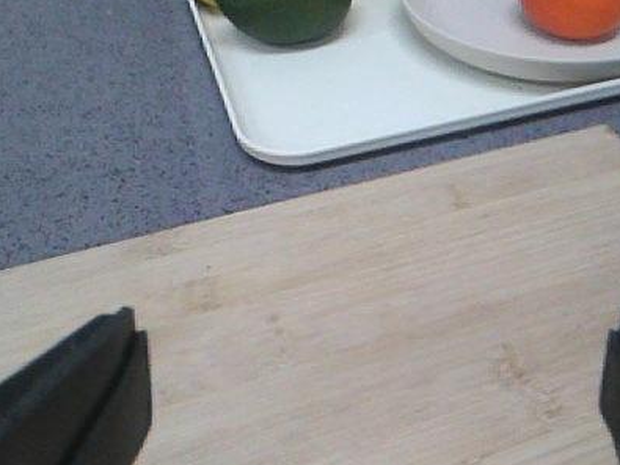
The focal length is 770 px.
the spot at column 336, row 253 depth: 13.2 in.
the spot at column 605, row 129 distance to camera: 15.3 in.
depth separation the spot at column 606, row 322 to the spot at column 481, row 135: 4.7 in.
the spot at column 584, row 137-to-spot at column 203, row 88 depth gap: 3.3 in.
